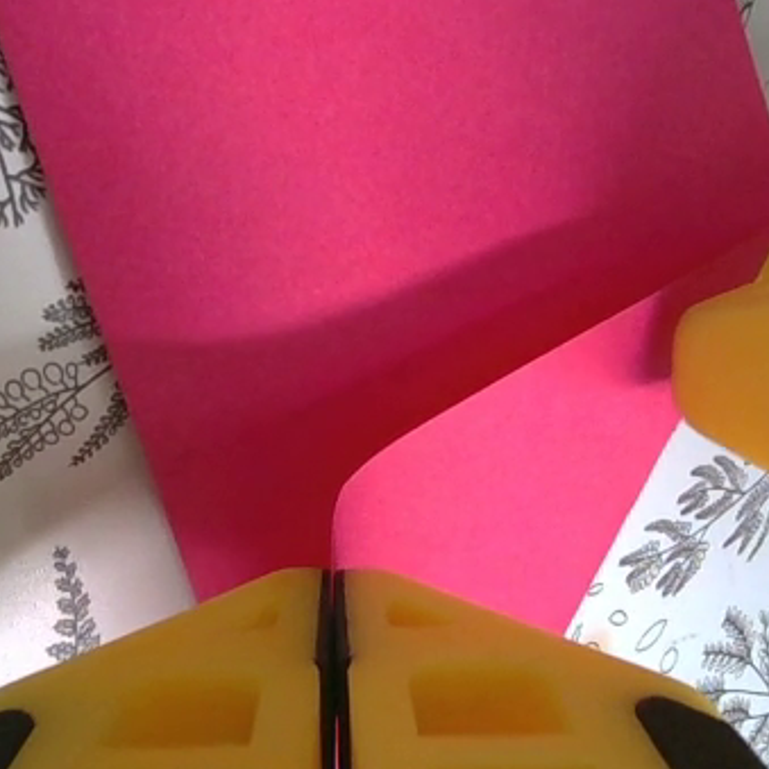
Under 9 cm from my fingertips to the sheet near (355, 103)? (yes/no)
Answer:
Yes.
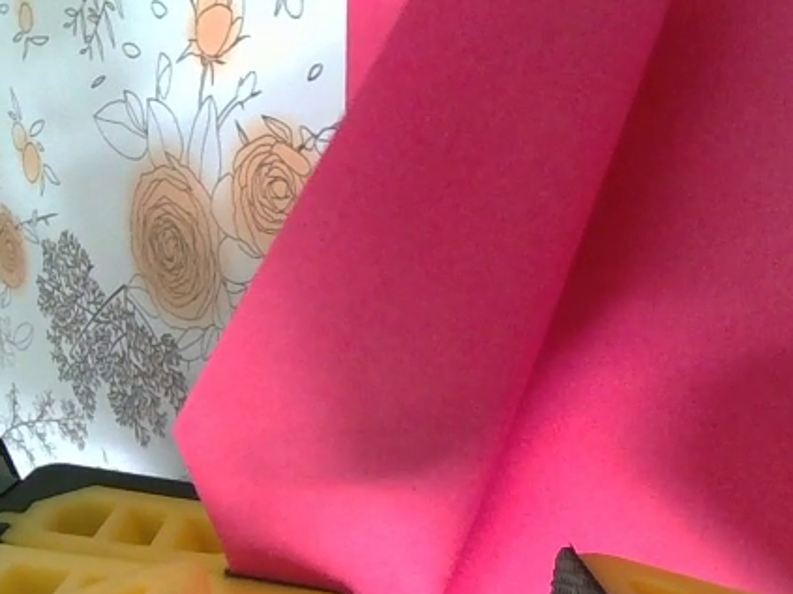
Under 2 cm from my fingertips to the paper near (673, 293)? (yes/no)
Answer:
No.
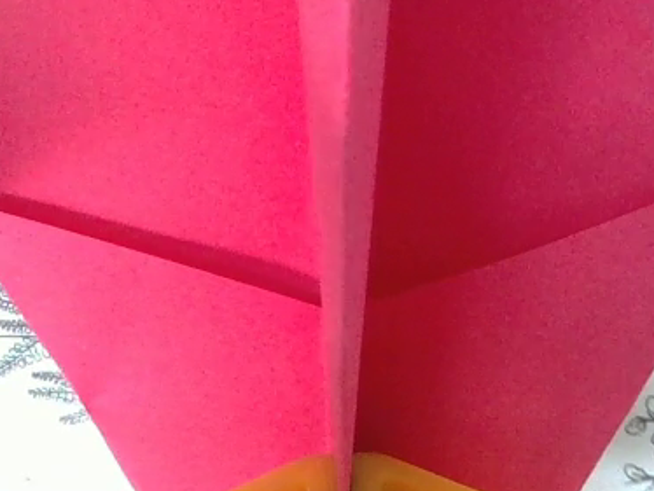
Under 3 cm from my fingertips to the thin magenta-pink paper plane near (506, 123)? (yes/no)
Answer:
No.
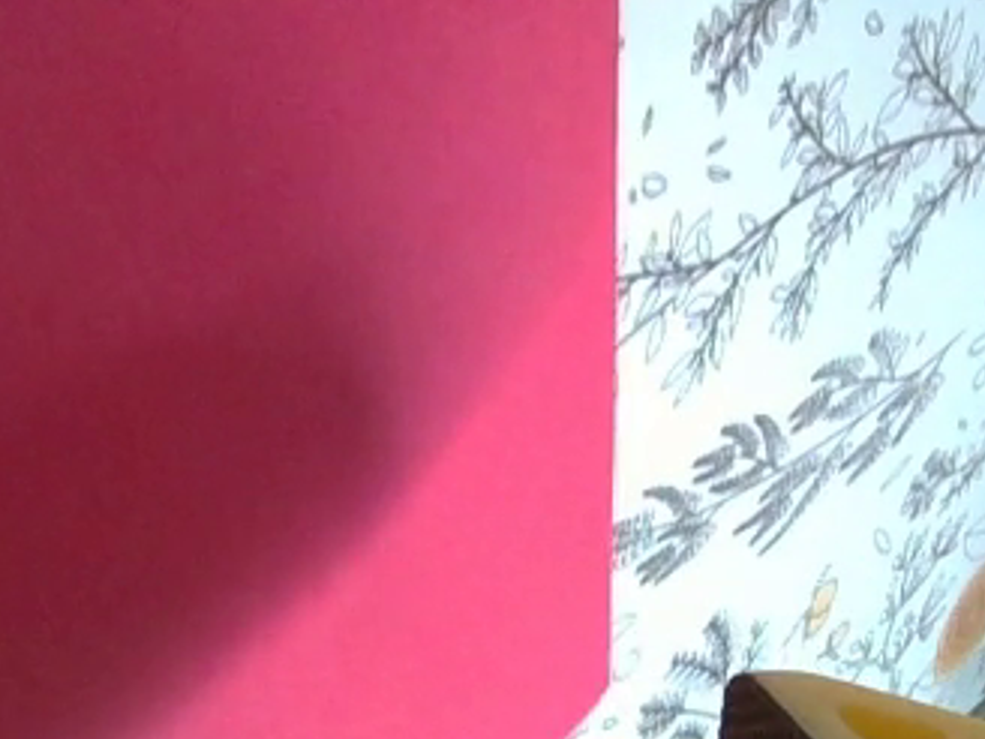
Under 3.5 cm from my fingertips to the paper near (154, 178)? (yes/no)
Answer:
No.
